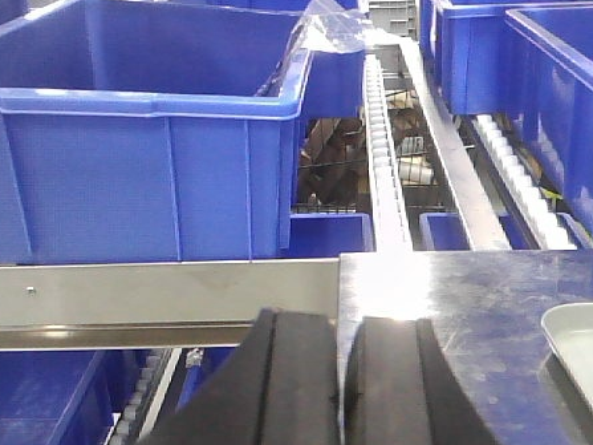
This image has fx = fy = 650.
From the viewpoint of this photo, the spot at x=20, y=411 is 121.9 cm away.
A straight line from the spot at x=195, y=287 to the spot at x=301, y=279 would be 9.6 cm long.
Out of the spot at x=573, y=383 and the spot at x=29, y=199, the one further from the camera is the spot at x=29, y=199.
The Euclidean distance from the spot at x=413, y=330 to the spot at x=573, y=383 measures 31.3 cm.
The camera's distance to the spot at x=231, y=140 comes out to 54.1 cm.
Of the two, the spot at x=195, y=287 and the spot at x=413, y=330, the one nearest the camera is the spot at x=413, y=330.
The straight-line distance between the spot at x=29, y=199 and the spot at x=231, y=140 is 18.0 cm.
